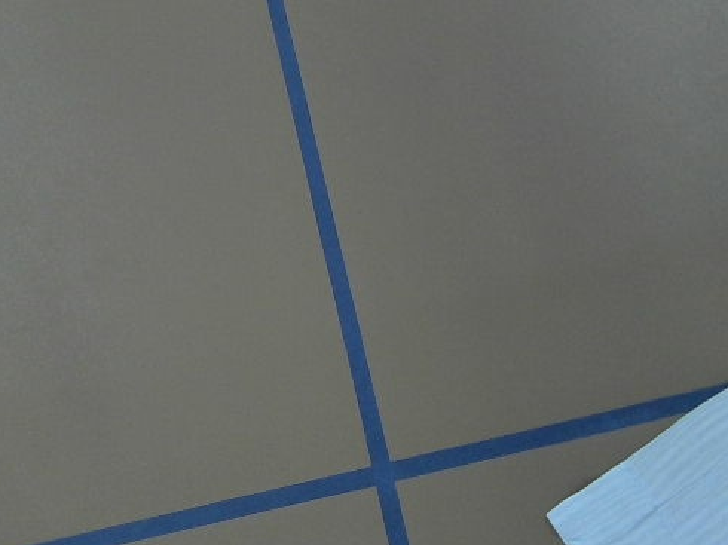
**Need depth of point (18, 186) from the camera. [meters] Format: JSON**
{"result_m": 0.417}

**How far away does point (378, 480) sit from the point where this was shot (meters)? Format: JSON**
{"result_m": 0.355}

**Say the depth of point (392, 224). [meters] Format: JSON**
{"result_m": 0.392}

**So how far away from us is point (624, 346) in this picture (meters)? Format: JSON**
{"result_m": 0.365}

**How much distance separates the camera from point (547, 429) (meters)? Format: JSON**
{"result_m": 0.356}

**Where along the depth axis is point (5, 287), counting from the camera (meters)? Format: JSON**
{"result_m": 0.400}

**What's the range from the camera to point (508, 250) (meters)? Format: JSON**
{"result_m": 0.383}

